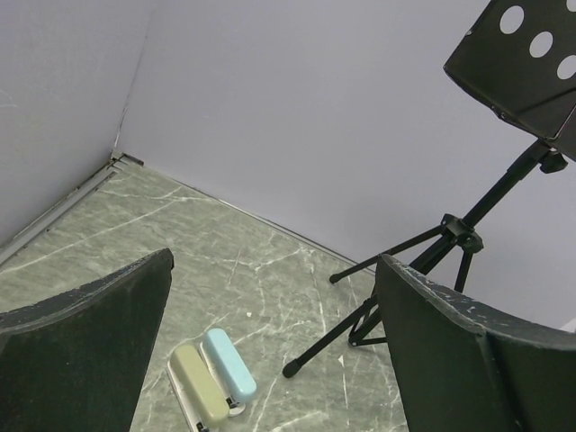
When the spot at pixel (556, 41) and the spot at pixel (423, 387) are compared by distance to the camera, the closer is the spot at pixel (423, 387).
Measured from the camera, the spot at pixel (208, 220) sits behind the spot at pixel (64, 301) by 0.63 m.
From the viewpoint of this photo, the spot at pixel (427, 191) is 0.76 m away.
The vector from the spot at pixel (156, 218) to the spot at pixel (423, 387) has a length of 0.62 m.
Measured point to point, the spot at pixel (64, 301) and the spot at pixel (556, 41) are 0.43 m apart.
The depth of the spot at pixel (321, 103) is 0.69 m.
